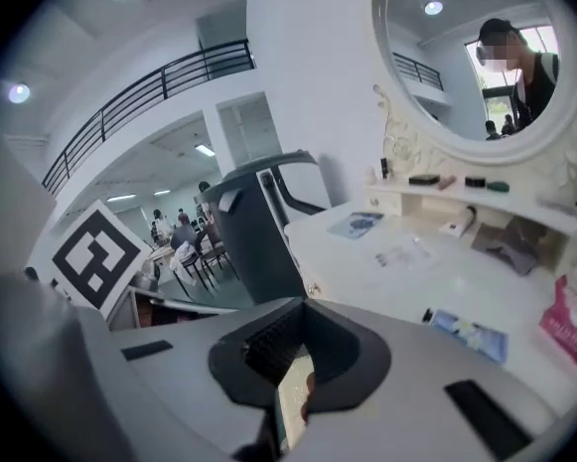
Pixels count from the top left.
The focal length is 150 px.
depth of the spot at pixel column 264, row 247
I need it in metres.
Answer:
0.788 m
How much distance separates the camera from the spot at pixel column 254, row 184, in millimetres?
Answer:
697 mm
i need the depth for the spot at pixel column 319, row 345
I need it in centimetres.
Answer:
8.3 cm
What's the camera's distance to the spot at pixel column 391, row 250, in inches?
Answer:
10.1 in
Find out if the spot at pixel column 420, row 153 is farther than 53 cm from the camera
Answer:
no
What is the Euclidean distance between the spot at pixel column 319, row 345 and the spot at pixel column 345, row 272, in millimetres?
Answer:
197 mm
